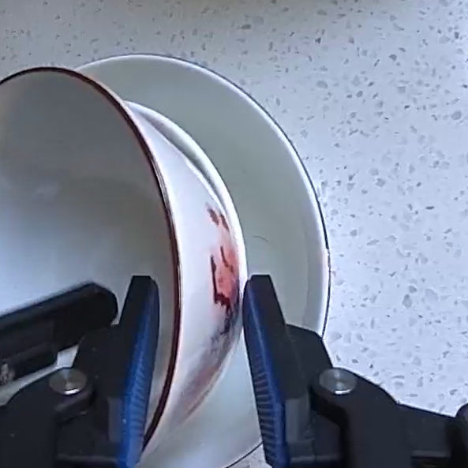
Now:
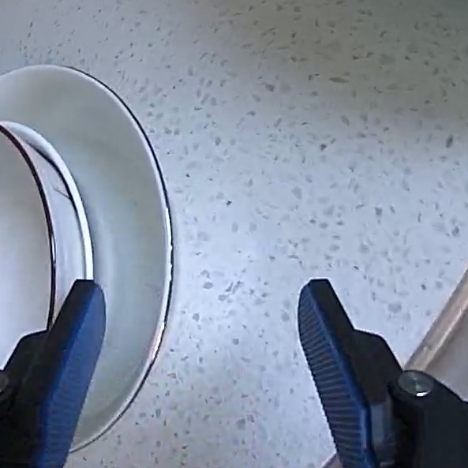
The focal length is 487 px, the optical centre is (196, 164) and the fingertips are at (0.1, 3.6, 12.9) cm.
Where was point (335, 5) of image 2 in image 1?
out of view
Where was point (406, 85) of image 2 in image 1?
out of view
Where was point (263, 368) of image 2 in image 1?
[392, 237]
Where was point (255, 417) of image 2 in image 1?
[415, 286]
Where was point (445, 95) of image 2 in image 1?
out of view
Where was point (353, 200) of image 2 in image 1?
[368, 61]
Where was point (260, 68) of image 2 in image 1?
[228, 18]
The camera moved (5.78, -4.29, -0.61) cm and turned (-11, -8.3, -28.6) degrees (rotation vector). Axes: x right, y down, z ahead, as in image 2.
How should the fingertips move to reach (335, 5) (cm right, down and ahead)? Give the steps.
Match in image 1: out of view, so can't triangulate
Depth by eye ~ 19.7 cm
Right of the camera ~ 6.0 cm
Down from the camera ~ -6.9 cm
Offset = (right, down, depth) - fingertips = (6.0, -6.9, 19.7) - (0.1, 3.6, 12.9) = (5.9, -10.5, 6.8) cm
Between the fingers? no
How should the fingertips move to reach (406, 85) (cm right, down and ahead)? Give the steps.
Match in image 1: out of view, so can't triangulate
Depth by eye ~ 17.6 cm
Right of the camera ~ 8.2 cm
Down from the camera ~ -3.1 cm
Offset = (right, down, depth) - fingertips = (8.2, -3.1, 17.6) - (0.1, 3.6, 12.9) = (8.1, -6.7, 4.7) cm
Between the fingers? no
